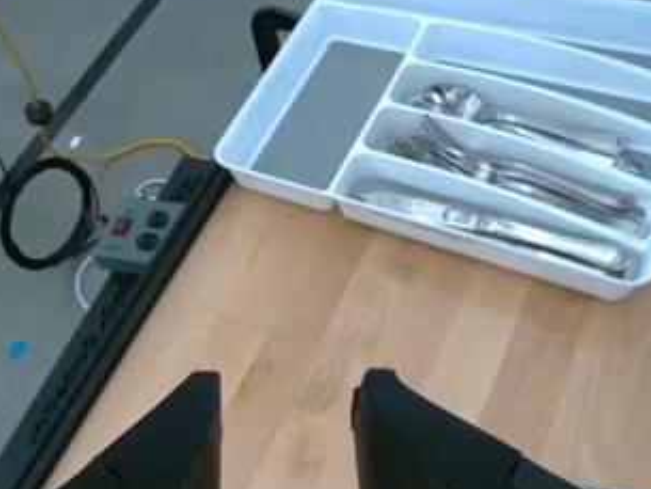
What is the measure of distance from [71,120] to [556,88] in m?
1.717

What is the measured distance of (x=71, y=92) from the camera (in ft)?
7.080

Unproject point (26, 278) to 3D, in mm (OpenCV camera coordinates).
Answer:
(-800, 90, 1759)

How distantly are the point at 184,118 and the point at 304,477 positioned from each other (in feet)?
5.382

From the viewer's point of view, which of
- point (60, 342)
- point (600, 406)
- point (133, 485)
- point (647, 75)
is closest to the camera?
point (133, 485)

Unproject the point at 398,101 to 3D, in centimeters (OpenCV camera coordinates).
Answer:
(6.6, -13.6, 68.6)

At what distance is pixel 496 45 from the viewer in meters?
0.719

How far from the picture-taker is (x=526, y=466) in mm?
76

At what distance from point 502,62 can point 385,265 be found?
0.251 meters

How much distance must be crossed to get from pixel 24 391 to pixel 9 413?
60 millimetres

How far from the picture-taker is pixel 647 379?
0.545 meters

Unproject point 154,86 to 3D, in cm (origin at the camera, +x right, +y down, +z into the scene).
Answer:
(-53.1, -48.7, 211.7)

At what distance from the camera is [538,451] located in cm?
52.3

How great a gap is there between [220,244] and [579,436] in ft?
1.134

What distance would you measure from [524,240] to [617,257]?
0.071m

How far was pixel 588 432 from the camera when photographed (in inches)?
20.73

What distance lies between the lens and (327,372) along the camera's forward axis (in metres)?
0.576

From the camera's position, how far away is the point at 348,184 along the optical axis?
643mm

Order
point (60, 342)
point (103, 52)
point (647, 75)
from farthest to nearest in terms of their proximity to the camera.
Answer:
1. point (103, 52)
2. point (60, 342)
3. point (647, 75)

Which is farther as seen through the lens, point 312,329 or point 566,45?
point 566,45

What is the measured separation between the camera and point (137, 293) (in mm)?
627

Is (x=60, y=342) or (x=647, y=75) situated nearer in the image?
(x=647, y=75)
